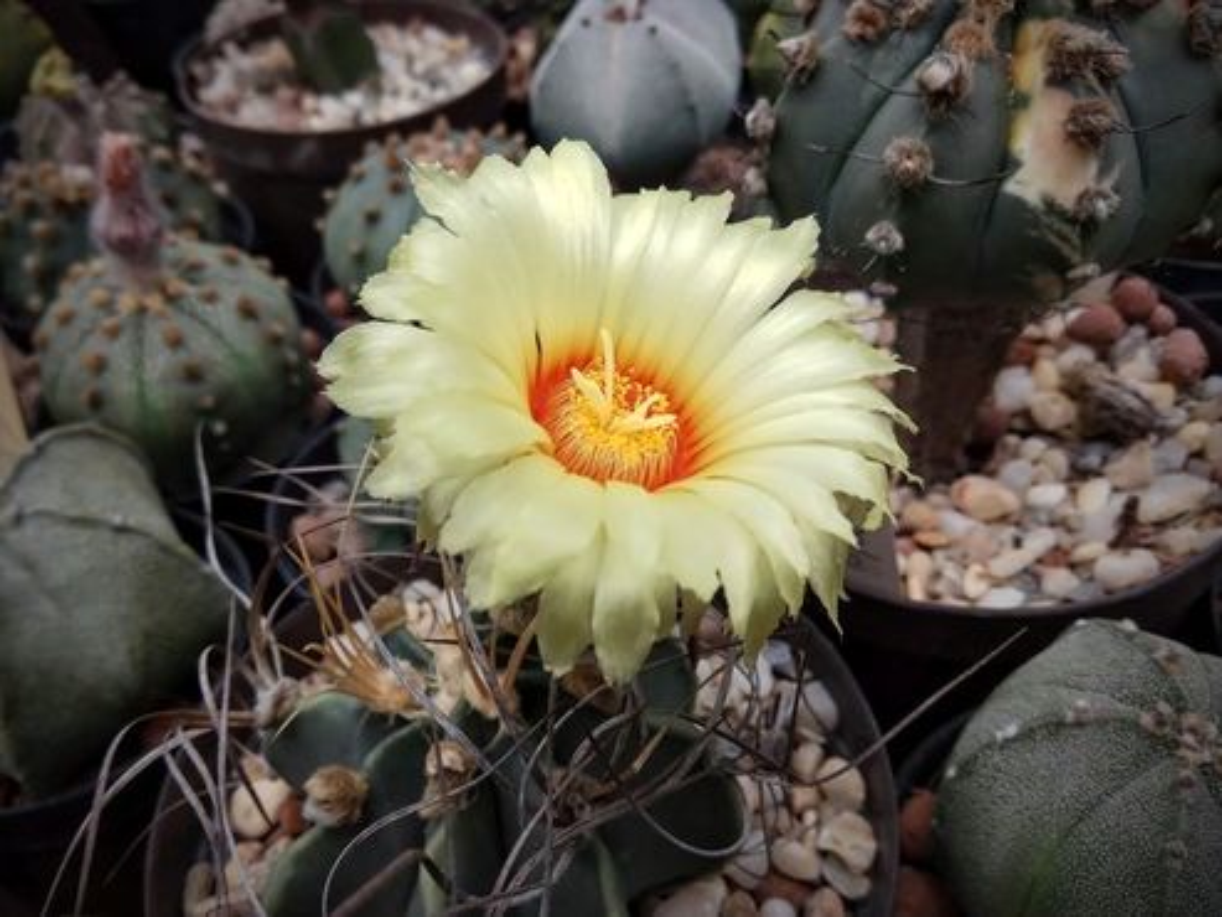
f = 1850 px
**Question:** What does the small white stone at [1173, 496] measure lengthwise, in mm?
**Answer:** 14 mm

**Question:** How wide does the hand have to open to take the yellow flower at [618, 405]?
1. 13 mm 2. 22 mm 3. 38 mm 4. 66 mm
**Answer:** 4

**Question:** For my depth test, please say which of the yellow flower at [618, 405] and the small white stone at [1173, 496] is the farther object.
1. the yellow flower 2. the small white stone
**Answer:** 2

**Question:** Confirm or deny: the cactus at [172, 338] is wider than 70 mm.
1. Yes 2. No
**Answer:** 2

